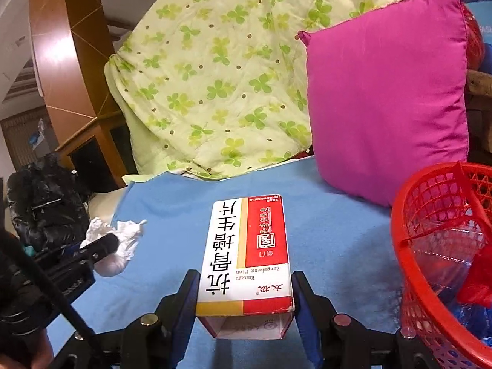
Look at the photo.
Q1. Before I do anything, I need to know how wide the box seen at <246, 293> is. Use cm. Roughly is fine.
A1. About 5 cm.

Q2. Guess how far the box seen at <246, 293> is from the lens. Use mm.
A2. Roughly 105 mm.

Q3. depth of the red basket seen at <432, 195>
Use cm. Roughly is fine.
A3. It's 19 cm away.

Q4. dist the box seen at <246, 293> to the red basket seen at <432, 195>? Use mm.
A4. About 228 mm apart.

